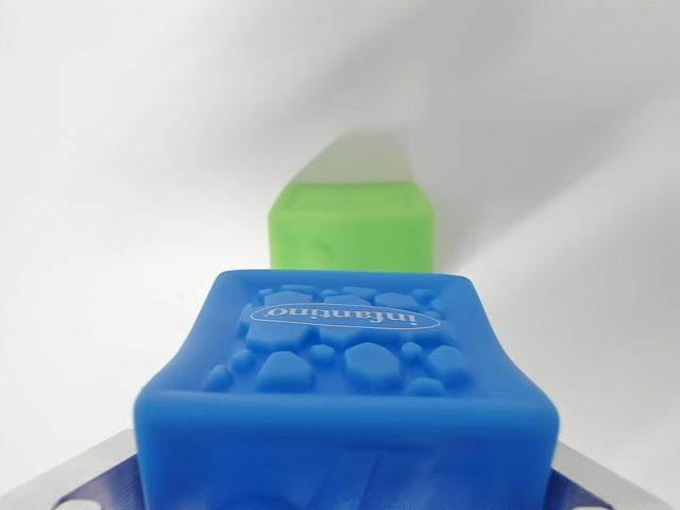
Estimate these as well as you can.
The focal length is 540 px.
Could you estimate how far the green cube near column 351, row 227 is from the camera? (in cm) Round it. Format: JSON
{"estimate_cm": 17}

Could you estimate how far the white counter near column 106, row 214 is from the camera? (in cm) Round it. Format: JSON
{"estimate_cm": 23}

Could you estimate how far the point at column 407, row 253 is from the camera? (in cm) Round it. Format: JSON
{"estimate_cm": 18}

